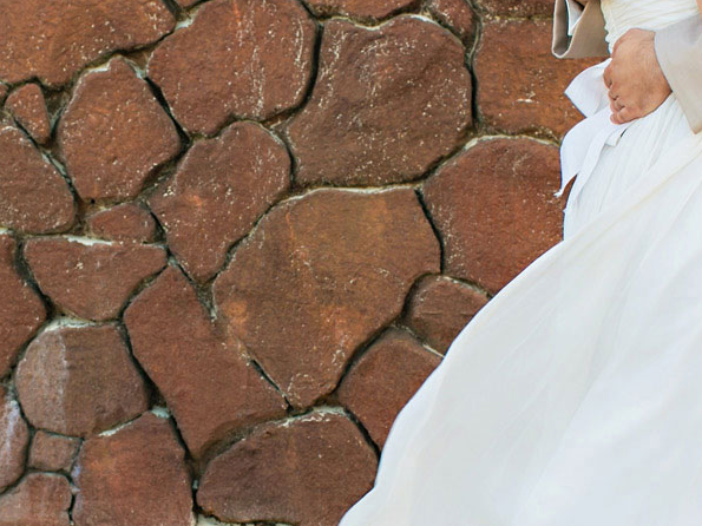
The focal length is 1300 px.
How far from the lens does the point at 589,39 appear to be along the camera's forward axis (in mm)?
2069

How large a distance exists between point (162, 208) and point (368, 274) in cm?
46

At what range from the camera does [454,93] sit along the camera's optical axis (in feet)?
8.90

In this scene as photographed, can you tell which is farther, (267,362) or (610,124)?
(267,362)

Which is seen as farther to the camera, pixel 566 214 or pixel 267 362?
pixel 267 362

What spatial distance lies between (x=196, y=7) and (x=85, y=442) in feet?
3.18

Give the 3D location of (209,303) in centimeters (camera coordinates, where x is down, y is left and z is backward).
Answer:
(9, 31, -278)

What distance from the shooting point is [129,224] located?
2.76 meters

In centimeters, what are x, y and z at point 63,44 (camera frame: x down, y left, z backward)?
(-46, 61, -275)

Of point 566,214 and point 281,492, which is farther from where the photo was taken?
point 281,492

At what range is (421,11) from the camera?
2.71m

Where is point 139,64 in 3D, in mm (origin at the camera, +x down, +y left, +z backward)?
(-419, 448, -2761)

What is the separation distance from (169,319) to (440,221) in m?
0.61

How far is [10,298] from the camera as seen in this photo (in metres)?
2.78

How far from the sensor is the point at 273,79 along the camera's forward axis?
2727 millimetres

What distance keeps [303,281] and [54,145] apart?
612 millimetres

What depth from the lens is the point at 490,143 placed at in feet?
8.91

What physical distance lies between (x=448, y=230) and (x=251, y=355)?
50 centimetres

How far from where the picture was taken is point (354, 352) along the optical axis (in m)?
2.77

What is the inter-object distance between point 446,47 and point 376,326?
59 centimetres

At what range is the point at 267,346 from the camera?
2.77 meters
